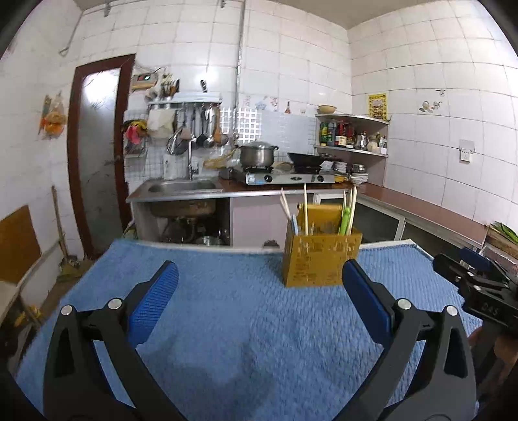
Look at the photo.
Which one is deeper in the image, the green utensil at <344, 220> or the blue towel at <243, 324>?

the green utensil

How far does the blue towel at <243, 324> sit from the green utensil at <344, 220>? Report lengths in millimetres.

306 millimetres

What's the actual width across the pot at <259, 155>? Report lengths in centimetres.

23.6 centimetres

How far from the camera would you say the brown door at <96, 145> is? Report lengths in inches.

49.0 inches

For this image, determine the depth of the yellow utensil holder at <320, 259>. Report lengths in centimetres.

38.5 centimetres

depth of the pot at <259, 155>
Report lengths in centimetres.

133.6 centimetres

